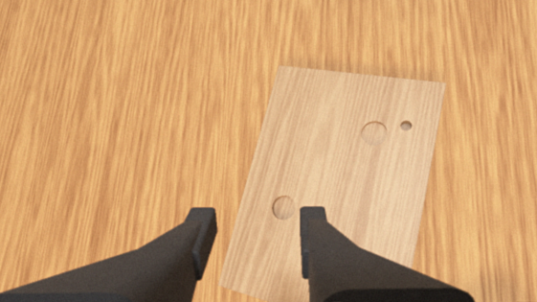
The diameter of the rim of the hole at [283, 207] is 2.1 centimetres.
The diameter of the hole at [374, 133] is 2.2 centimetres.
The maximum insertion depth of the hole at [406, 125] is 0.7 centimetres.
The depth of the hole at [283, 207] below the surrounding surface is 0.6 centimetres.
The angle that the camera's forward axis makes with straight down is 26°.
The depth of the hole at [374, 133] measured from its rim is 0.4 centimetres.
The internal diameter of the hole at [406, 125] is 0.9 centimetres.
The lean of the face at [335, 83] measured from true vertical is 90°.
